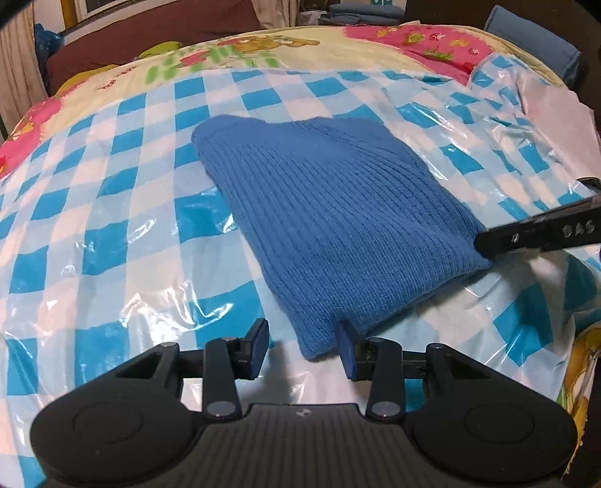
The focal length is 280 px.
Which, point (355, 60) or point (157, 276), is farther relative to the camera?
point (355, 60)

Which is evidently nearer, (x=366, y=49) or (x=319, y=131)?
(x=319, y=131)

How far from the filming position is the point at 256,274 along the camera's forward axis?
0.668 ft

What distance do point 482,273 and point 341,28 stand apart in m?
1.216

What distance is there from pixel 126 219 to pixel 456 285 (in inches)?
12.28

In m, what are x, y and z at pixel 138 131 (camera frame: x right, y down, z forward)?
(-0.261, -0.206, 0.354)

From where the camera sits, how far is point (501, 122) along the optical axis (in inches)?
14.55

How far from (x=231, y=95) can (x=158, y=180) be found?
0.217 m

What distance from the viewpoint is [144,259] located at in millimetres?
219

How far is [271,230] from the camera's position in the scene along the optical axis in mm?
184

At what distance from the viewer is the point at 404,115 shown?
0.357 meters

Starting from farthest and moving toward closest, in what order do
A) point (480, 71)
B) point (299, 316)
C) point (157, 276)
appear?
point (480, 71) > point (157, 276) > point (299, 316)

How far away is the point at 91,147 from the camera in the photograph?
1.074 feet

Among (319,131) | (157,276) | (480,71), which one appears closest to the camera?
(157,276)

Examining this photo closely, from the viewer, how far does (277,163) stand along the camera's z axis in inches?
8.44

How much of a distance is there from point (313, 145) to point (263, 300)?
0.448 ft

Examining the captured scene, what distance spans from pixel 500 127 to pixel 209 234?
1.640ft

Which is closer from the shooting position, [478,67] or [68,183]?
[68,183]

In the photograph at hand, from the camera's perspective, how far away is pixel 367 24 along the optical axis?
99.4 centimetres

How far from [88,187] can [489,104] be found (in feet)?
2.507

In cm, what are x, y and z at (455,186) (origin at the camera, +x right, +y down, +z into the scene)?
(17.2, -8.4, 27.2)

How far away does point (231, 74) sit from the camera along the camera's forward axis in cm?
43.2

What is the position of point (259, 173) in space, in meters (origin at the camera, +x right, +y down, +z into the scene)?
(-0.034, -0.070, 0.213)
